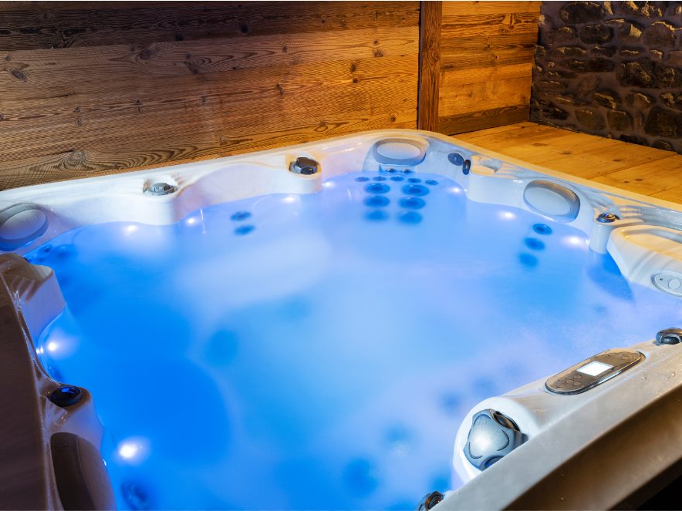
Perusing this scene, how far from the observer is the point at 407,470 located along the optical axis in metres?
1.13

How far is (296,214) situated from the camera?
2.18 metres

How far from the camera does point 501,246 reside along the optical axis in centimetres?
196

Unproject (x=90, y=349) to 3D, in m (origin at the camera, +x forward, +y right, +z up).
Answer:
(1.48, -0.68, -0.26)

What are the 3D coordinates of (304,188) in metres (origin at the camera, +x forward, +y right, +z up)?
(2.26, -0.15, 0.28)

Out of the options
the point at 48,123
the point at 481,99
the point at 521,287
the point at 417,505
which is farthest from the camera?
the point at 481,99

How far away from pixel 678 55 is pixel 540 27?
36.4 inches

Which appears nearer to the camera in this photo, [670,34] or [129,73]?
[129,73]

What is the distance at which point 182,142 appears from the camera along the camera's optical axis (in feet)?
8.01

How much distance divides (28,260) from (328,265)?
0.96 meters

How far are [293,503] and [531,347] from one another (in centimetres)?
76

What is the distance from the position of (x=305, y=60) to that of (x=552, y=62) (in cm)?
168

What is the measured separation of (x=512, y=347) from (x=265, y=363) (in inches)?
26.5

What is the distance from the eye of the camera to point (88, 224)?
202cm

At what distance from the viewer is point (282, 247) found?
1994mm

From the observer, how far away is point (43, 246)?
74.7 inches

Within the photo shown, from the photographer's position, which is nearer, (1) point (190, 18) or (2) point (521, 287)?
(2) point (521, 287)

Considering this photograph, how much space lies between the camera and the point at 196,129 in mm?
2453

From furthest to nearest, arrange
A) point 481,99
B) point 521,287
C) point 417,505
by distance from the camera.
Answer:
1. point 481,99
2. point 521,287
3. point 417,505

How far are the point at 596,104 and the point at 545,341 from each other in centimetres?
216

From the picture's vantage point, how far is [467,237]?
79.9 inches

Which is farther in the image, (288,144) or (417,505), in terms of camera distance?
(288,144)

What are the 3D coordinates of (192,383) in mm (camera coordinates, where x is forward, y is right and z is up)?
(1385, -381, -329)
